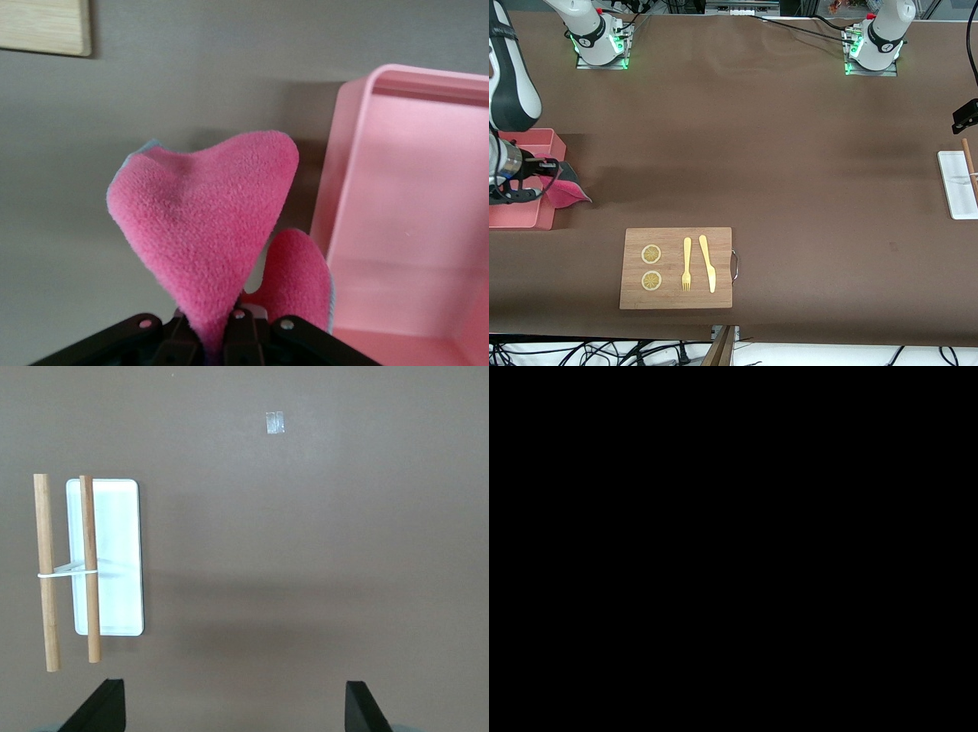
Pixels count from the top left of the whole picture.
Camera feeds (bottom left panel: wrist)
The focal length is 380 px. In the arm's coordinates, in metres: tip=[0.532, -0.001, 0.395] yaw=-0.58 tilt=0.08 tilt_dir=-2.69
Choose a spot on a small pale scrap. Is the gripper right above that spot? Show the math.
Small pale scrap: at (276, 423)
Going straight down, the gripper lands at: (264, 546)
Offset right in the image: about 0.020 m
Offset up in the image: about 0.178 m
Image right, in the arm's axes = (cos(yaw), sin(yaw)) = (cos(-0.58), sin(-0.58)) = (0.836, -0.548)
Image up, in the arm's axes = (-sin(yaw), cos(yaw)) = (0.548, 0.836)
Move = offset right * image right + offset up * image up = 0.020 * (0.836, -0.548) + 0.178 * (0.548, 0.836) = (0.114, 0.138) m
Goal = tip + move = (0.532, -0.001) + (0.114, 0.138) = (0.646, 0.137) m
Length of the move = sqrt(0.114^2 + 0.138^2) = 0.179 m
Lined up (within 0.02 m)? 0.179 >= 0.02, so no
